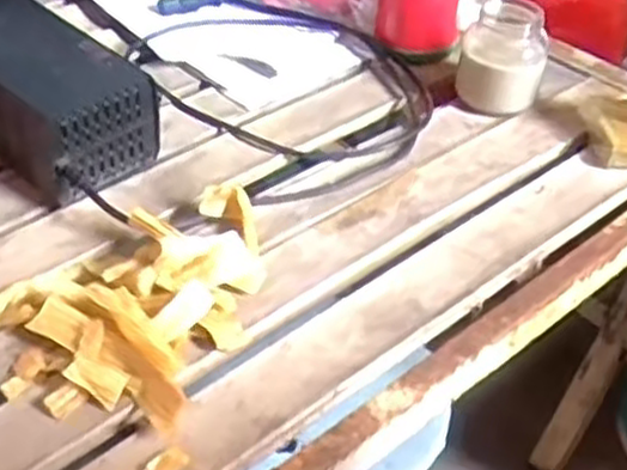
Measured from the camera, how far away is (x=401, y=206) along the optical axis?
73.0cm

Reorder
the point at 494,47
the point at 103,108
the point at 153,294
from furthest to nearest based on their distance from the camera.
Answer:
1. the point at 494,47
2. the point at 103,108
3. the point at 153,294

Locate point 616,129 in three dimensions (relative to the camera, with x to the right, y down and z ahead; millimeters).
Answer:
(264, -92, 799)

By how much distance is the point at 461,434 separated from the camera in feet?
3.311

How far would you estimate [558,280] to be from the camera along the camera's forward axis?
0.691 m

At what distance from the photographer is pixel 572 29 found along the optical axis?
1.204 m

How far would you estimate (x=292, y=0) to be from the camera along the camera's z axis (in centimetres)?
92.5

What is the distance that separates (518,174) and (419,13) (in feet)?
0.773

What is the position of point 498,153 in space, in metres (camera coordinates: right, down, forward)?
(0.159, -0.070, 0.793)

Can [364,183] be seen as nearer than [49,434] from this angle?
No

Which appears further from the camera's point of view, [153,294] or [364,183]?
[364,183]

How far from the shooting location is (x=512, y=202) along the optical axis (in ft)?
2.447

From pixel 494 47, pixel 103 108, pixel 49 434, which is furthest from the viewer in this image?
pixel 494 47

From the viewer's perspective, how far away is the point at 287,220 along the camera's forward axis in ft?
2.390

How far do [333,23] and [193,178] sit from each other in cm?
26.2

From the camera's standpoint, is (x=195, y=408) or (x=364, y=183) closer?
(x=195, y=408)

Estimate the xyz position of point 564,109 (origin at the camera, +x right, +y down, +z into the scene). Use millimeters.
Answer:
(229, -115, 840)

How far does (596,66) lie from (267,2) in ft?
1.101

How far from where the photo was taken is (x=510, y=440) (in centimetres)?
103.2

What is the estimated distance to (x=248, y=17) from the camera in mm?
951

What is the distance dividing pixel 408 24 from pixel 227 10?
187mm

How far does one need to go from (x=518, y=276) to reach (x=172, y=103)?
13.71 inches
